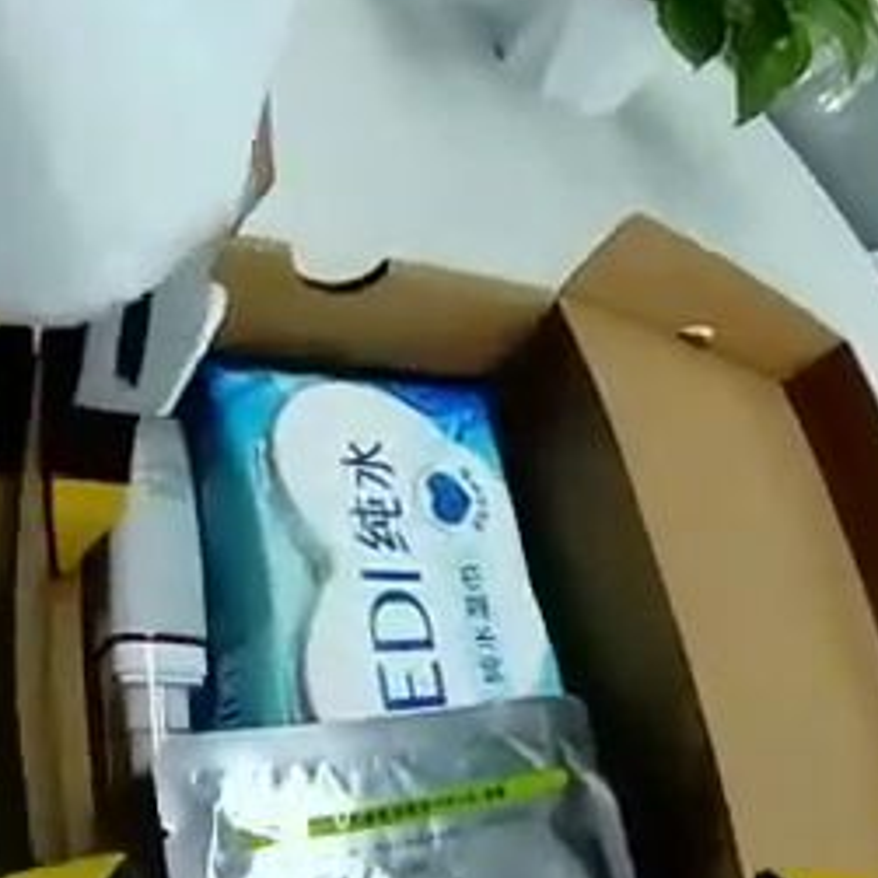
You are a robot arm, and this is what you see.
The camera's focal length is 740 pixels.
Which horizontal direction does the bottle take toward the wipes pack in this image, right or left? Right
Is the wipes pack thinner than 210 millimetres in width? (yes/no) Yes
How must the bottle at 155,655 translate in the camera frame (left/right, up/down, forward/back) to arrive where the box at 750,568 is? Right 176 millimetres, up 21 millimetres, forward 38 millimetres
